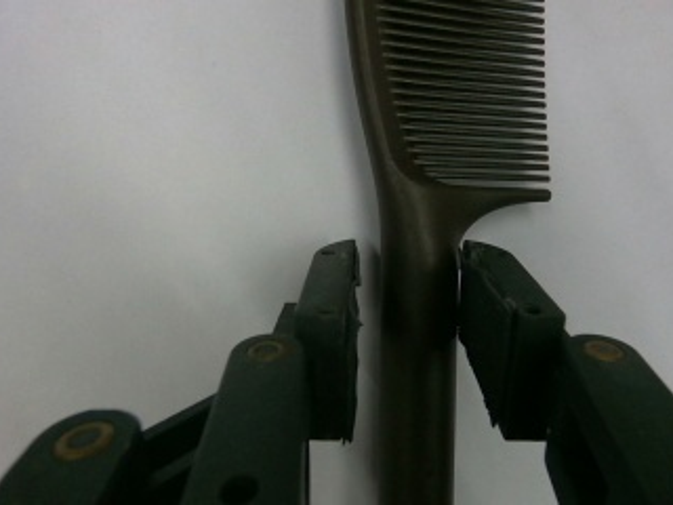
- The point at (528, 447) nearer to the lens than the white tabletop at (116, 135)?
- no
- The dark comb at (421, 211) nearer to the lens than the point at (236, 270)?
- yes
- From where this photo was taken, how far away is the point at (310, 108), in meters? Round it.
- approx. 0.11 m
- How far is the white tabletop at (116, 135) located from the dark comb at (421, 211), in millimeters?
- approx. 69 mm
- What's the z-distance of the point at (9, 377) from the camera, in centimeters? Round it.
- approx. 11 cm
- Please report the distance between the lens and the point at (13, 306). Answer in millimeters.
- approx. 106 mm
